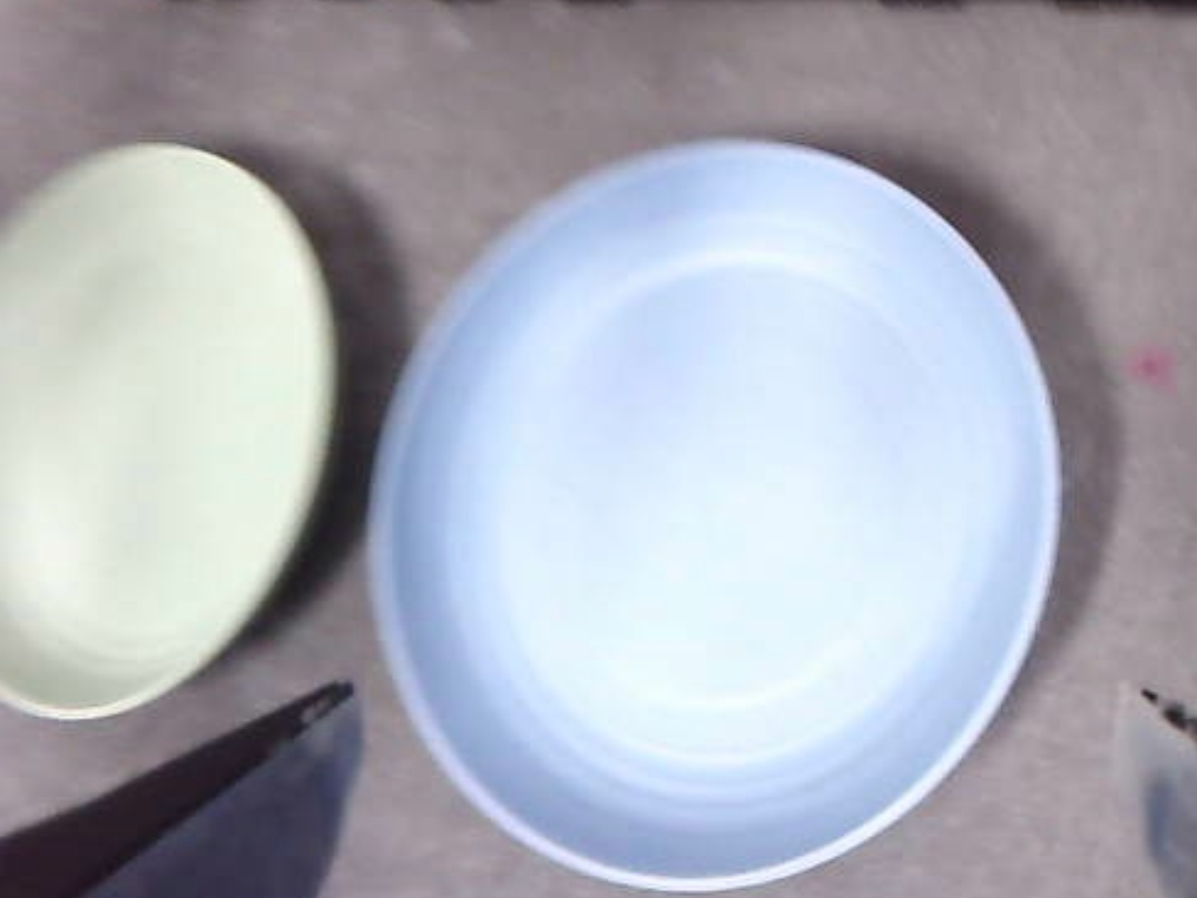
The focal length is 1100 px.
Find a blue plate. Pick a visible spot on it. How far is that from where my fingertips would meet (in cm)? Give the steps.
Where the fingertips would meet: pixel (764, 712), depth: about 13.4 cm
Blue plate: pixel (717, 506), depth: about 31.9 cm
Forward = object depth - fingertip depth = 31.9 - 13.4 = 18.5 cm
Right of the fingertips: about -1.4 cm
Down from the fingertips: about -2.4 cm
Distance = sqrt(forward^2 + right^2 + down^2) = sqrt(18.5^2 + (-1.4)^2 + (-2.4)^2) = 18.7 cm
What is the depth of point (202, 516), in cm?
39.2
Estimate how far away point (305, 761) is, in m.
0.111
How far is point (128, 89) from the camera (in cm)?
44.1
